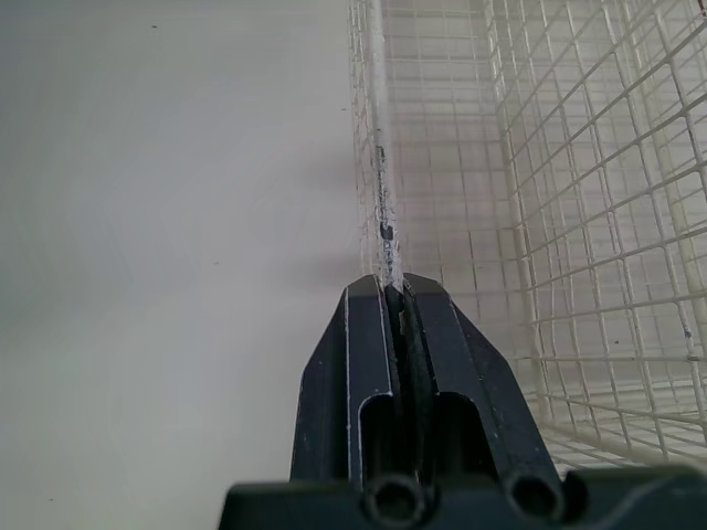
Operator: What's the distance to the spot at pixel (512,130) from the camera position? Tell me briefly.
Robot: Approximately 21.6 centimetres.
Operator: Check whether the distance from the camera to the spot at pixel (454,324) exceeds 10 centimetres. Write 1 for yes and 0 for no.
Robot: 0
Operator: What is the distance between the camera and the spot at pixel (527,303)? Tell me briefly.
Robot: 20.0 centimetres.
